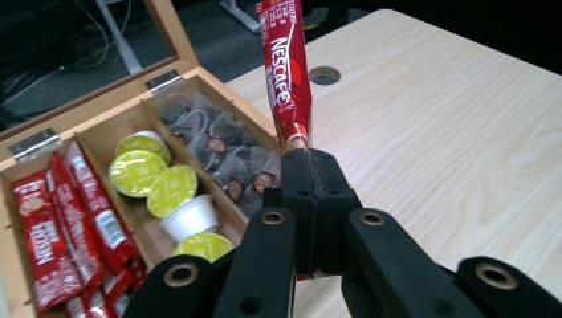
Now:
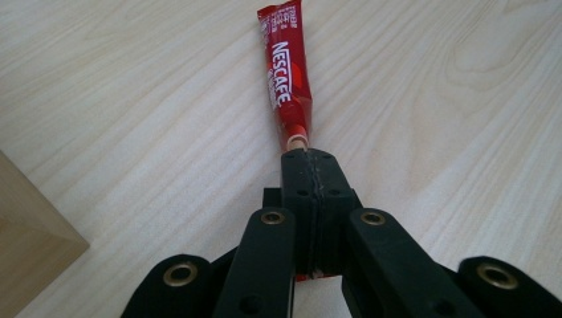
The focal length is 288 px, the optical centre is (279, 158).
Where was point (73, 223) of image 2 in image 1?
hidden
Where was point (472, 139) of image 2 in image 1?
[516, 202]
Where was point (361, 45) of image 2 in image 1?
[453, 149]
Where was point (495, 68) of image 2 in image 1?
[531, 167]
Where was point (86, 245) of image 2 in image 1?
hidden
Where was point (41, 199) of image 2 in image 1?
hidden
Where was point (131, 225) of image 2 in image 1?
hidden
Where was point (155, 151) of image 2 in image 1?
[359, 191]
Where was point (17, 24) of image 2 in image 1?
hidden
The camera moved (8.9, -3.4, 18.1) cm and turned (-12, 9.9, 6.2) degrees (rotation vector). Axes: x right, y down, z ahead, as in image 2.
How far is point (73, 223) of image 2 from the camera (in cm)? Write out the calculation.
In image 1: hidden, so can't triangulate
Depth by eye ≈ 11.7 cm
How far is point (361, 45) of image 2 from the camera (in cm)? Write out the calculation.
In image 1: (453, 149)
Lens distortion: small
Without the rotation = (453, 149) rotated by (12, -9.9, -6.2) degrees = (390, 75)
Shift in y = 75 - 45 = 30 px
Pixels from centre = 75 - 158 = -83 px
Depth = (focal length · move down - pixels from centre · move ahead) / shift = (288 · (-3.4) - (-83) · 18.1) / 30 = (-979.2 - (-1502.3)) / 30 = 523.1 / 30 = 17.4 cm
